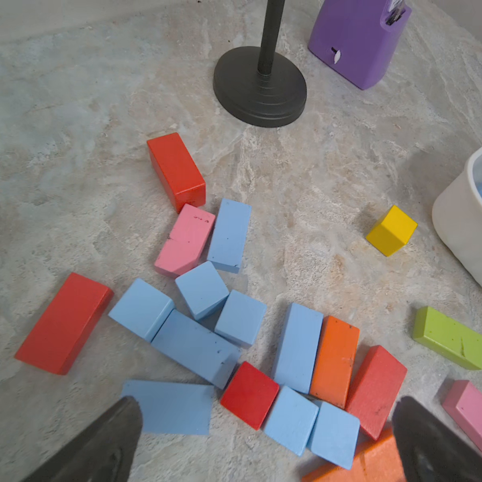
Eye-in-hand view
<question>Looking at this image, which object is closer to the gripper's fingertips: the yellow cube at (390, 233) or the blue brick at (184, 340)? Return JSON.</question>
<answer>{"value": "blue brick"}</answer>
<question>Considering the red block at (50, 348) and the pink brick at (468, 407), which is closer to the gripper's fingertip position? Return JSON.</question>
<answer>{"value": "red block"}</answer>
